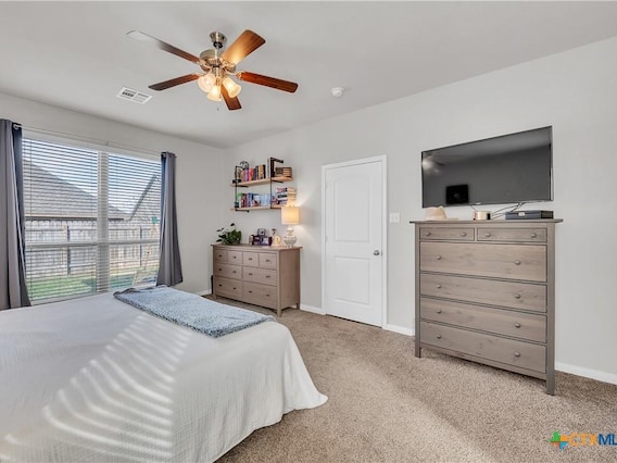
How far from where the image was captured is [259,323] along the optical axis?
6.04ft

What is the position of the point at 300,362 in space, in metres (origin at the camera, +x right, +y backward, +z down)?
(-0.05, -1.87, 0.81)

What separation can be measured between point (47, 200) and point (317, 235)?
10.6 feet

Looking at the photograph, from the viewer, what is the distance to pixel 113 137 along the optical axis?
384cm

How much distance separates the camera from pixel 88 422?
1010 mm

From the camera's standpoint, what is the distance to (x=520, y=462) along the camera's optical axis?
5.10 feet

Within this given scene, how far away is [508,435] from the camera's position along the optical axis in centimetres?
175

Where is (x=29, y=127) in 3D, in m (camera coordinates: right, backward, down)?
(-3.04, -3.14, -1.13)

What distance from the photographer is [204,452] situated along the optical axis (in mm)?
1332

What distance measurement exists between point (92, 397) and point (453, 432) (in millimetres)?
1843

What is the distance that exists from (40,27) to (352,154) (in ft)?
9.79

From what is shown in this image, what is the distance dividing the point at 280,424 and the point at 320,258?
2.44m

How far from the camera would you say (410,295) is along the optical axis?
327 centimetres

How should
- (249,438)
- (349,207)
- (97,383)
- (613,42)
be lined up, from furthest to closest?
(349,207) > (613,42) > (249,438) > (97,383)

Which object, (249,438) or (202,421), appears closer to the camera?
(202,421)

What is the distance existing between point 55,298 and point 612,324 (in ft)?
17.5

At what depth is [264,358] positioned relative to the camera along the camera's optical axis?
1.65 m

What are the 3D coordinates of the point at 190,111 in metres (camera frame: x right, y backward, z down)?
(-1.41, -3.52, -1.43)

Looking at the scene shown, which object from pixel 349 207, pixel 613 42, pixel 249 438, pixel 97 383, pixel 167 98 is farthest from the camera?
pixel 349 207

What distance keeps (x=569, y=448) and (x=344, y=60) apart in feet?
9.59

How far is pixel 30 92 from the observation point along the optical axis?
296 centimetres

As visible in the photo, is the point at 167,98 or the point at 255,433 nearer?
the point at 255,433

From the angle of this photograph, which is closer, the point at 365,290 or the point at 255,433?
the point at 255,433
